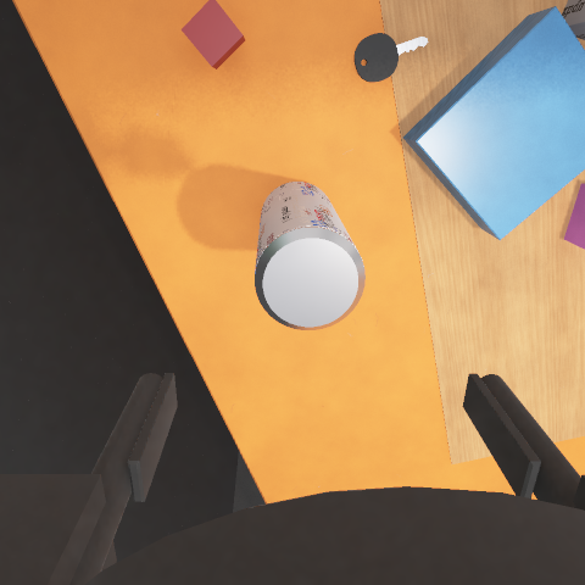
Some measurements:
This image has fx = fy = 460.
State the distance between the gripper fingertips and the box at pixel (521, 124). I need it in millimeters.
257 mm
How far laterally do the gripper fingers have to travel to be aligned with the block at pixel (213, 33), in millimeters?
49 mm to the left
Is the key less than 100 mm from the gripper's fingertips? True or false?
false
